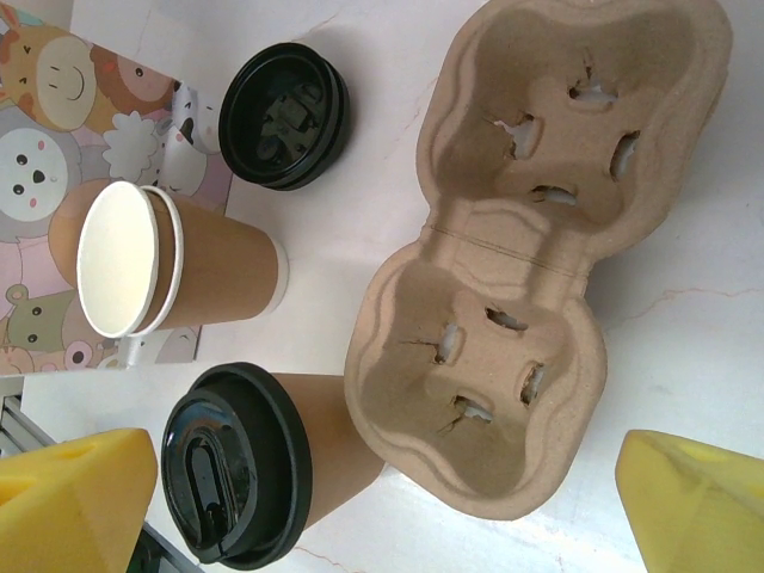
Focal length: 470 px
Q1. For someone facing the camera, would it be right to tell them the lid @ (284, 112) is on their left compared to the cup?
A1. yes

Q2. Sweeping the cup farther from the lid: fingers go on which side of the cup, left or right, in the camera view?
A2. right

Q3. If pixels are streamed from the bottom row upward, does the cup arrive after the lid?
A3. no

